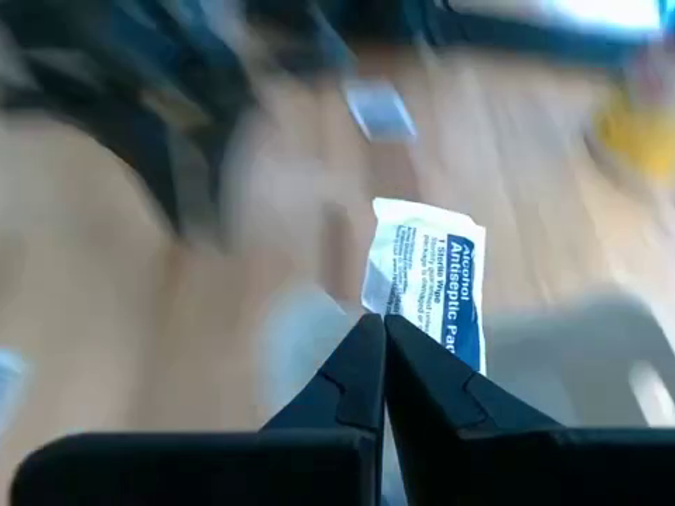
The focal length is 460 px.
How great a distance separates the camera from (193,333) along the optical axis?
0.271 m

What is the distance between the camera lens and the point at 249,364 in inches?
10.46

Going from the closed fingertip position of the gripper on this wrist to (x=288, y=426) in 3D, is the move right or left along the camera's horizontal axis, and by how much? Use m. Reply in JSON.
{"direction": "left", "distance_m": 0.019}

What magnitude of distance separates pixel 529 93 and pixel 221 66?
1.162 ft

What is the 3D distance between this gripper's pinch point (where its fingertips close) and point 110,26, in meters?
0.151

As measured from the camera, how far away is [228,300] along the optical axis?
28.6 cm

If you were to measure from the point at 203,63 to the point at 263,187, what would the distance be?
12.8 centimetres

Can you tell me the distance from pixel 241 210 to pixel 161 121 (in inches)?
4.23

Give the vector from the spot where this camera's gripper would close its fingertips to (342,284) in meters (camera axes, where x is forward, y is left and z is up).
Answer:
(0.196, 0.009, -0.002)

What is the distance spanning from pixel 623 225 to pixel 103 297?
39.7 cm

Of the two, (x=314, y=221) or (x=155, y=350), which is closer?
(x=155, y=350)

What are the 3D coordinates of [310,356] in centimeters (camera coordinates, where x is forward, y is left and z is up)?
(27.4, 1.6, -6.2)

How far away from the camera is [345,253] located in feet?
1.046

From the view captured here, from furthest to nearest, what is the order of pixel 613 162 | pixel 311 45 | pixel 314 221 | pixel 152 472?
1. pixel 311 45
2. pixel 613 162
3. pixel 314 221
4. pixel 152 472

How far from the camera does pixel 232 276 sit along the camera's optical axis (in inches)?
11.64

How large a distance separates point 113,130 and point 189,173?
4.0cm

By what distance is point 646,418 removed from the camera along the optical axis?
0.226 meters

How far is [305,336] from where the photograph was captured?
28.0cm

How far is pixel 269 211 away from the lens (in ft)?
1.079

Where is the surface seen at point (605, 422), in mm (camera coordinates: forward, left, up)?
(252, -151, -95)

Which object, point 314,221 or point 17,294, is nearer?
point 17,294

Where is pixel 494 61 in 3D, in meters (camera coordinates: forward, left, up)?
(0.485, -0.168, 0.206)

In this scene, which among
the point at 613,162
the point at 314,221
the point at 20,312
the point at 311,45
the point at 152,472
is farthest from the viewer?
the point at 311,45

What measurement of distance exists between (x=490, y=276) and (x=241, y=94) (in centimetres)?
21.0

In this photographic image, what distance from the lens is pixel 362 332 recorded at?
9.3cm

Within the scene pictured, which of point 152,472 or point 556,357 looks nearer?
point 152,472

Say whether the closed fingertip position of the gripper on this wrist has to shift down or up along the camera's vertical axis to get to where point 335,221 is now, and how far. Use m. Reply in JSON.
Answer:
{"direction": "up", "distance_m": 0.042}
